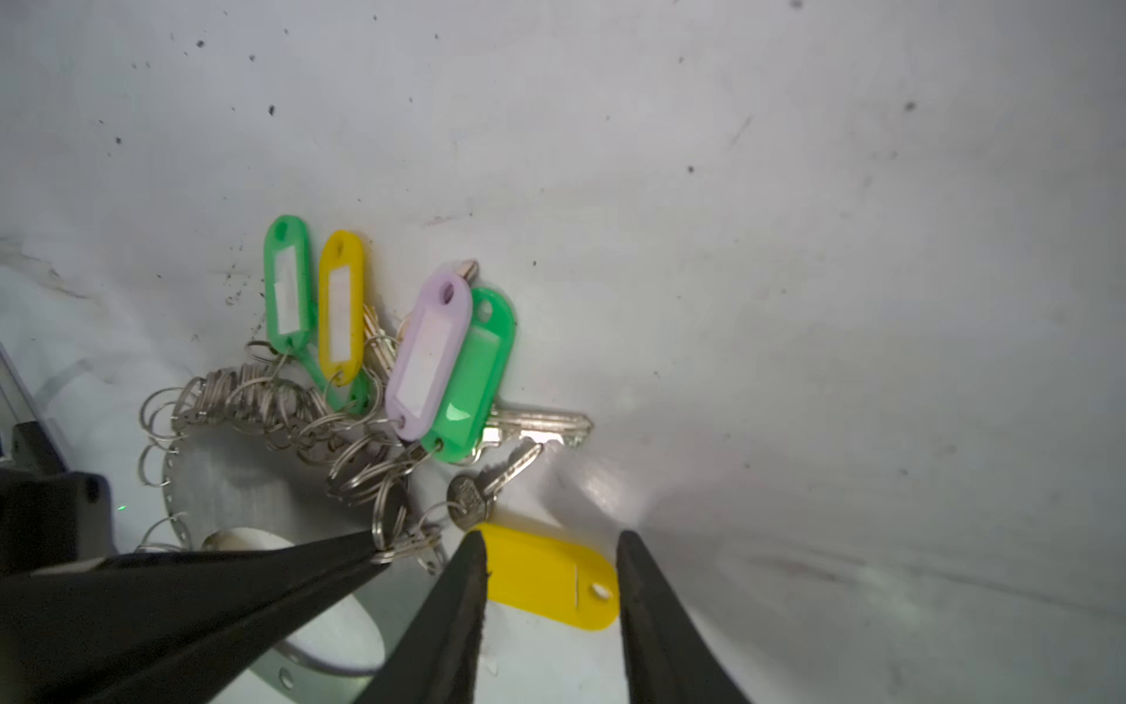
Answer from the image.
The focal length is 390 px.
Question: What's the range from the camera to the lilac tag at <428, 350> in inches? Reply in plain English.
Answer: The range from the camera to the lilac tag at <428, 350> is 4.5 inches.

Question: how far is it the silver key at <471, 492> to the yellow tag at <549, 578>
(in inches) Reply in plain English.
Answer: A straight line from the silver key at <471, 492> to the yellow tag at <549, 578> would be 1.3 inches long.

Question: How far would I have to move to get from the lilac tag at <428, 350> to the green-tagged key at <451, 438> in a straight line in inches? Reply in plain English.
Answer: In the real scene, the lilac tag at <428, 350> and the green-tagged key at <451, 438> are separated by 1.0 inches, point to point.

